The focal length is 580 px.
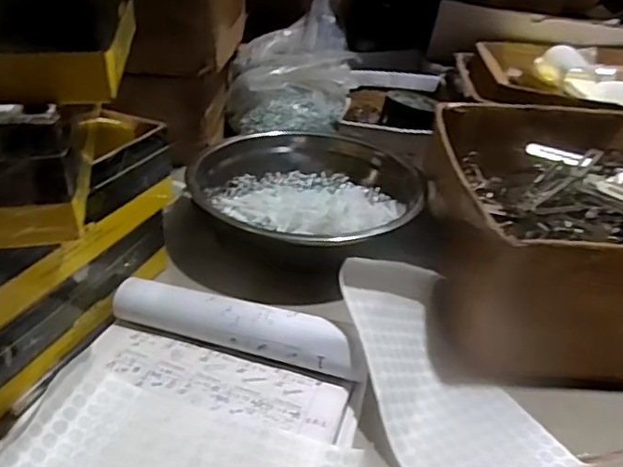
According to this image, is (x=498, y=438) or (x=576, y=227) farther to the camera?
(x=576, y=227)

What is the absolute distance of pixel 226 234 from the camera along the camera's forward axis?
62.8 cm

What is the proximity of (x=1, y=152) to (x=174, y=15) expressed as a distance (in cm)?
44.2

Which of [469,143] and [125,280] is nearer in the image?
[125,280]

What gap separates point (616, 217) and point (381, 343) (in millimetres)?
285

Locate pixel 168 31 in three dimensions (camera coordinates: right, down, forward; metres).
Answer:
(-0.171, -0.236, 0.689)

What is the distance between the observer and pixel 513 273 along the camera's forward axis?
1.421 ft

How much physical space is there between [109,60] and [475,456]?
1.140ft

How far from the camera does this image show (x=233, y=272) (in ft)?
2.156

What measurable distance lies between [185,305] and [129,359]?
2.41 inches

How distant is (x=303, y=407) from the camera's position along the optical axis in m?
0.417

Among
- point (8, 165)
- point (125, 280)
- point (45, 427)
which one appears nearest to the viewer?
point (8, 165)

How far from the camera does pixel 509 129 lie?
69.5cm

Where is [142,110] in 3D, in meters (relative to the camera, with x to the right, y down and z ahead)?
(-0.213, -0.153, 0.723)

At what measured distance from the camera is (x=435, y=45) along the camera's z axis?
0.935 m

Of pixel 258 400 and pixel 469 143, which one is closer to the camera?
pixel 258 400

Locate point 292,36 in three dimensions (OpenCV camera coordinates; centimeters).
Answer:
(-3.1, -27.9, 85.5)

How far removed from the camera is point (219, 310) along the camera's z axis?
18.00 inches

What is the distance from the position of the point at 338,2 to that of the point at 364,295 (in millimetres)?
665

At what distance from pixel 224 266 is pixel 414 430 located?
0.310 metres

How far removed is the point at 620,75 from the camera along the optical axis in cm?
87.8

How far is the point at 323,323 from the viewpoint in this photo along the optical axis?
45.6 cm

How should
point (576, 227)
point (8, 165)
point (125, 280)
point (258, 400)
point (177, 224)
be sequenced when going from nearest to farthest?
1. point (8, 165)
2. point (258, 400)
3. point (125, 280)
4. point (576, 227)
5. point (177, 224)
